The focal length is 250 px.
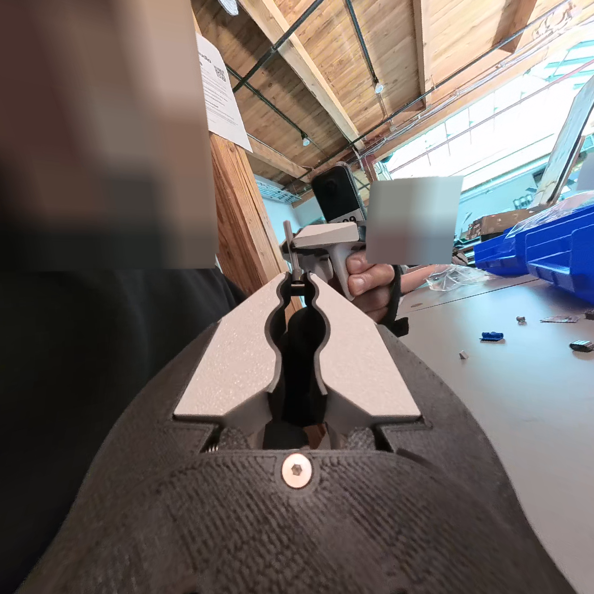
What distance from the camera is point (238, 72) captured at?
2757 mm

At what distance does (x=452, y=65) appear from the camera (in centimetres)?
378.3

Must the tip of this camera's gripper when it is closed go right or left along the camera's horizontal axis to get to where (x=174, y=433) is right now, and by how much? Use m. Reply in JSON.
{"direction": "left", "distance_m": 0.029}

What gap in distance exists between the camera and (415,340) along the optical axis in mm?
440

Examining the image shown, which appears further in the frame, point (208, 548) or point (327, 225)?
point (327, 225)

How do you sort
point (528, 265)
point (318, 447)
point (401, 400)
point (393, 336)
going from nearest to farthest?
point (401, 400) → point (393, 336) → point (318, 447) → point (528, 265)

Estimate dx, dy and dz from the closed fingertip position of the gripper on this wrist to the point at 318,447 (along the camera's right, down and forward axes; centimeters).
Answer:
(2.1, 16.0, 8.7)

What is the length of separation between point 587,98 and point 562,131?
187mm

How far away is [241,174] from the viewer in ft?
2.89

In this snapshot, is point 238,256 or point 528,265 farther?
point 238,256

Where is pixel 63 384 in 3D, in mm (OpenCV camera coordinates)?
(-168, 63, 180)

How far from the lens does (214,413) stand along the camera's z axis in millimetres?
64

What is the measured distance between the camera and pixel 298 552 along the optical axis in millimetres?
40

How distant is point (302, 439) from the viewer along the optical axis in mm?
324

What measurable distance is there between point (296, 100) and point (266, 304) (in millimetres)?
4315

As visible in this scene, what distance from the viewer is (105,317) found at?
215mm

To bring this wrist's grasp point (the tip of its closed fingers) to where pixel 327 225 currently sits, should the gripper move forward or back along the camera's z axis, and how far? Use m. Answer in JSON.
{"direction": "forward", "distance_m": 0.025}

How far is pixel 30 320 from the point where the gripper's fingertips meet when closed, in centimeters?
19.4

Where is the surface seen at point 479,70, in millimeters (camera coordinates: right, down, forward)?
(2843, -3526, 3872)

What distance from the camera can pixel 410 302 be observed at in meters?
0.80

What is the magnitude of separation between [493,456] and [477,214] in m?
5.85

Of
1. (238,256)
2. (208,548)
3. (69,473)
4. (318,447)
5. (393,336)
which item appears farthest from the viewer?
(238,256)

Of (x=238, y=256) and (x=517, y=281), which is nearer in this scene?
(x=517, y=281)

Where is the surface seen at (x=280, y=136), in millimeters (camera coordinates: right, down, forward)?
(-268, -2602, 4035)

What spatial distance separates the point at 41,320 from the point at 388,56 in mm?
4603

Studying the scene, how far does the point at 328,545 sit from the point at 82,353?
23.2 centimetres

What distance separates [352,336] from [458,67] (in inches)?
226.89
